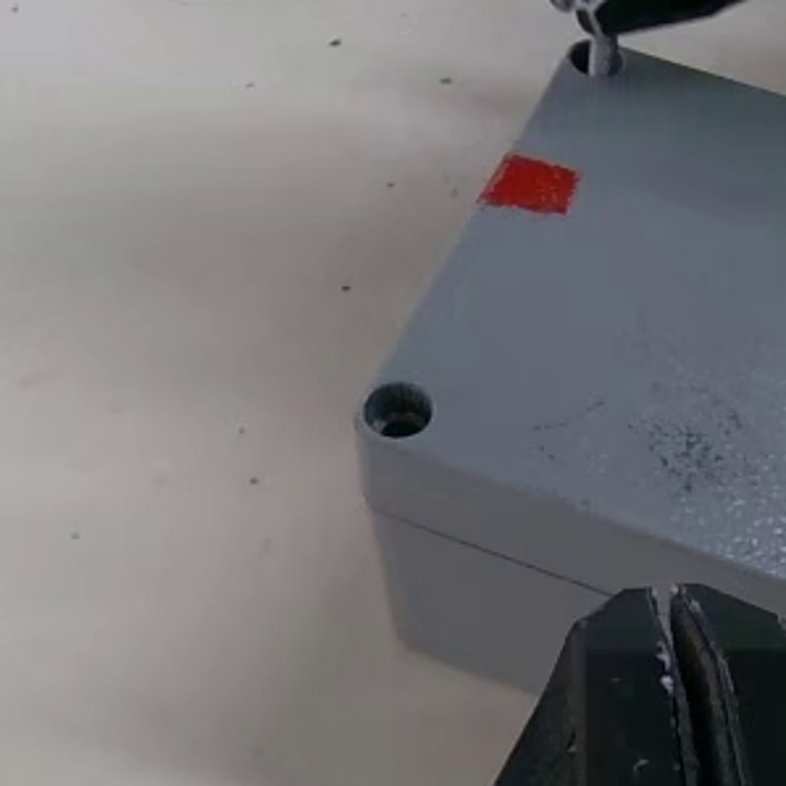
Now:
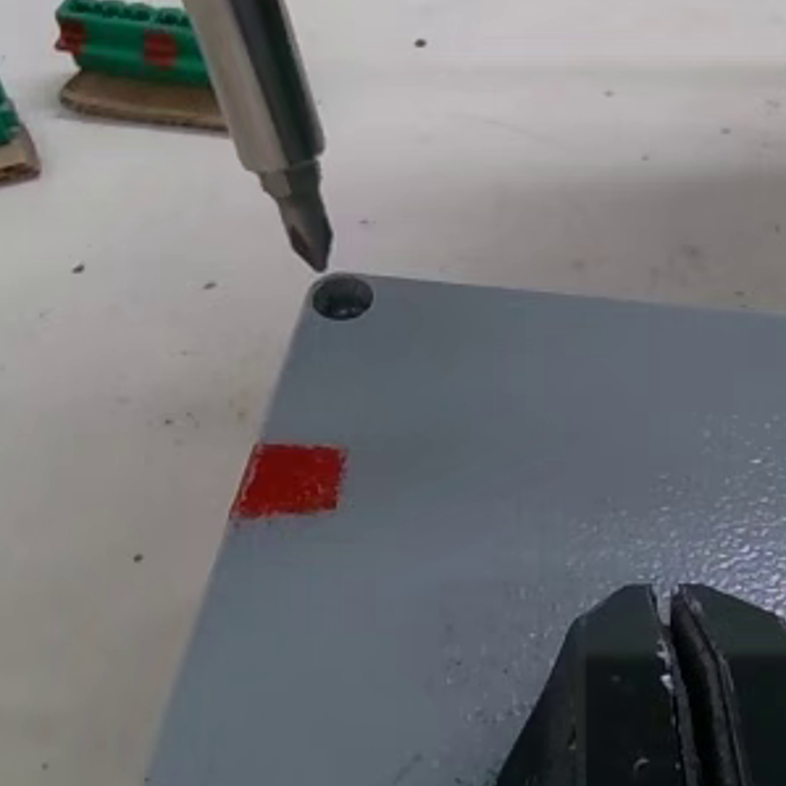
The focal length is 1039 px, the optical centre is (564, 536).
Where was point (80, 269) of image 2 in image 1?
[336, 43]
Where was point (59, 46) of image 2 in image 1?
out of view
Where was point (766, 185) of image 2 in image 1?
out of view
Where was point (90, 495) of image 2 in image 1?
[316, 227]
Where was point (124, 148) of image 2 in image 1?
out of view
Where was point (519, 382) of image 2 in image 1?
[732, 162]
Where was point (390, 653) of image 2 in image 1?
[591, 331]
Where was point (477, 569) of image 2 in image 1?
[672, 289]
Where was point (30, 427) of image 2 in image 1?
[273, 162]
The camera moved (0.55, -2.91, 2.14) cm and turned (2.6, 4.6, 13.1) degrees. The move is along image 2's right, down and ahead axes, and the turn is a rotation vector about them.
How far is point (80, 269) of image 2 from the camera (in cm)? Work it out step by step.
In image 1: (336, 43)
Lens distortion: small
Without the rotation = (336, 43) rotated by (-2.6, -4.6, -13.1) degrees = (151, 161)
Shift in y = 161 - 269 = -108 px
Pixels from centre = 161 - 536 = -375 px
Depth = (focal length · move down - pixels from centre · move ahead) / shift = (1039 · (-2.91) - (-375) · 2.14) / (-108) = (-3023.49 - (-802.5)) / (-108) = -2220.99 / (-108) = 20.6 cm
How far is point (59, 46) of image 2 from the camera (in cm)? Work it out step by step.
In image 1: out of view, so can't triangulate
Depth by eye ≈ 22.5 cm
